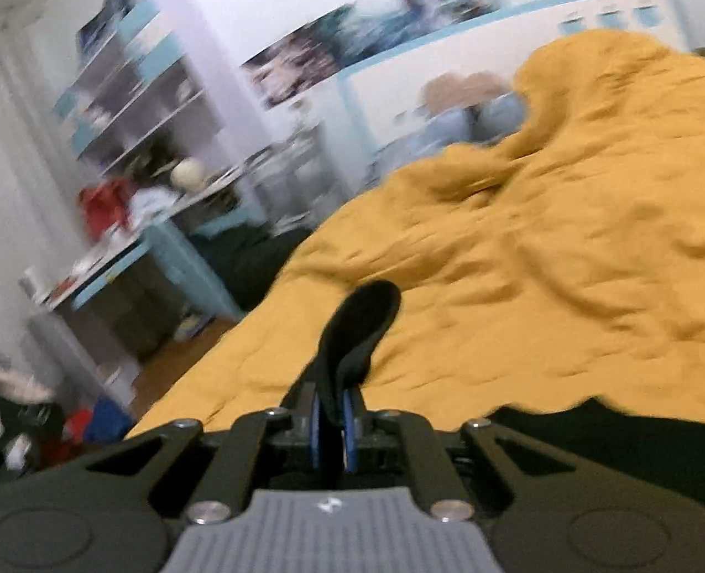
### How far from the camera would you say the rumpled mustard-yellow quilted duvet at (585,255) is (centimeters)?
50.9

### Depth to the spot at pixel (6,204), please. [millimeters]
1762

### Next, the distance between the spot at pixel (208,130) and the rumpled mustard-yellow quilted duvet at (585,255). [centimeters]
192.0

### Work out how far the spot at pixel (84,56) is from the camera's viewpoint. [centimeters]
189.2

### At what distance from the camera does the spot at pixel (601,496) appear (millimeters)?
54

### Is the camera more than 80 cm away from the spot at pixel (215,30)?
Yes.

